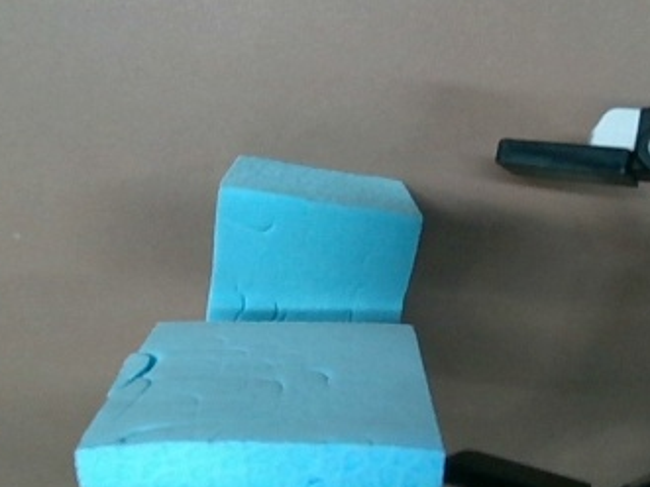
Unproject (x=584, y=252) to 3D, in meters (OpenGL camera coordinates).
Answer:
(0.096, -0.003, -0.282)

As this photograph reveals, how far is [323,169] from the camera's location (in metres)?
0.271

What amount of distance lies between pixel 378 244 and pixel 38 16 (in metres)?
0.141

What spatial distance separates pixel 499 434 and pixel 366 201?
12.6 centimetres

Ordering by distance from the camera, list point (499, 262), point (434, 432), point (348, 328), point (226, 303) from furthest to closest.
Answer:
point (499, 262), point (226, 303), point (348, 328), point (434, 432)

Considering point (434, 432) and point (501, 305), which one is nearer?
point (434, 432)

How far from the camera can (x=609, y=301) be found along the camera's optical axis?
0.287 metres

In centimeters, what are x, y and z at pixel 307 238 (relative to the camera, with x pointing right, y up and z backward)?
(-0.5, 0.2, -21.6)

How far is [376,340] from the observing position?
18.0 cm

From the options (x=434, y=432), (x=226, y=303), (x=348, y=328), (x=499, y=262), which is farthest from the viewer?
(x=499, y=262)

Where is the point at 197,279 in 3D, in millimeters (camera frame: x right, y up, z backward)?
(-47, -13, -280)

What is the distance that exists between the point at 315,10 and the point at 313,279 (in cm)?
9.8

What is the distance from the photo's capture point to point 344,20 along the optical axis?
0.258 meters

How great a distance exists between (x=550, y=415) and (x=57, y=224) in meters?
0.199

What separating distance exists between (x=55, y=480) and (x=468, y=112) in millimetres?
210

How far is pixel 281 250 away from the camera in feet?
0.711

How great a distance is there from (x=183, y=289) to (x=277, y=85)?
0.269ft

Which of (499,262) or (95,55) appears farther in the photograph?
(499,262)

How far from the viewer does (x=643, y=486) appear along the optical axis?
0.186 metres

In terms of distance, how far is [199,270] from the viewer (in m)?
0.279

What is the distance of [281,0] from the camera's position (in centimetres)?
25.5

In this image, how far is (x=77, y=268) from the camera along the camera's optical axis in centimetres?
27.7

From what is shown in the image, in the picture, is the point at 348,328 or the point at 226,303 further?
the point at 226,303
